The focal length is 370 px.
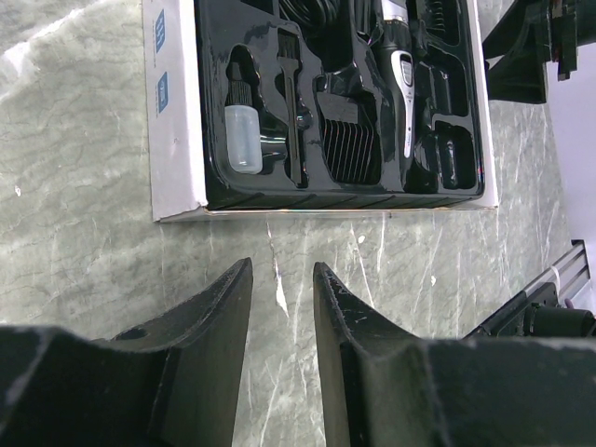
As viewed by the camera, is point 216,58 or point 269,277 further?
point 269,277

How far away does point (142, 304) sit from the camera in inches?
7.39

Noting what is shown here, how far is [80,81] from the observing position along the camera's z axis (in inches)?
6.98

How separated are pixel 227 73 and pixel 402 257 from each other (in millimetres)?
223

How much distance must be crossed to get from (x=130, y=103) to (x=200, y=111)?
0.206ft

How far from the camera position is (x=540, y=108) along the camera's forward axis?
573 mm

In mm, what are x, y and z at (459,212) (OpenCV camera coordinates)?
(175, -14, 390)

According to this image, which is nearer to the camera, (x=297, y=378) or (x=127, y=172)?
(x=127, y=172)

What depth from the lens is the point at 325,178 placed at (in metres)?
0.20

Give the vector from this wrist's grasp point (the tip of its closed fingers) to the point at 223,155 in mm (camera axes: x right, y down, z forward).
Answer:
(-27, -49, 12)

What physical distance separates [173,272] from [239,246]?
0.04m

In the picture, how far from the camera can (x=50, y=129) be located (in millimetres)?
168

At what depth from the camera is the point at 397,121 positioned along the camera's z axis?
9.83 inches

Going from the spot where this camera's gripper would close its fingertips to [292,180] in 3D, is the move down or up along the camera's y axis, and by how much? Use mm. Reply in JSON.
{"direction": "up", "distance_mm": 41}

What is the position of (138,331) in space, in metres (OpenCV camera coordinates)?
(-0.034, 0.023, 0.077)

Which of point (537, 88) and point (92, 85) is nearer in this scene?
point (92, 85)

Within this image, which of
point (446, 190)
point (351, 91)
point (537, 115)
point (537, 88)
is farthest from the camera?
point (537, 115)

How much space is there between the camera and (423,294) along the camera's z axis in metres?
0.34

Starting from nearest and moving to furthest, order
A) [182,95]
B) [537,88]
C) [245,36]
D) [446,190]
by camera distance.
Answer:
[182,95] < [245,36] < [446,190] < [537,88]

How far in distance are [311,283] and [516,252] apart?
1.154 feet

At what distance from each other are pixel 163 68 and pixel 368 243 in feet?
0.64

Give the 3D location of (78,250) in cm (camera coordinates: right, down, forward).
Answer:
(-10.4, 1.2, 17.2)

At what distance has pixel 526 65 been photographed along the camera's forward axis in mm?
353

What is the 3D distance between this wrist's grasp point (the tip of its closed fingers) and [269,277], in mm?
89

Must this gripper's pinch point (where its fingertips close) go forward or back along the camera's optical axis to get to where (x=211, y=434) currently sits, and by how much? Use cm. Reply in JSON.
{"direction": "back", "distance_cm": 6.1}

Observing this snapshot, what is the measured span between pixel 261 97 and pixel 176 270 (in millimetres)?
102

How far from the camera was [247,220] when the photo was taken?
0.752ft
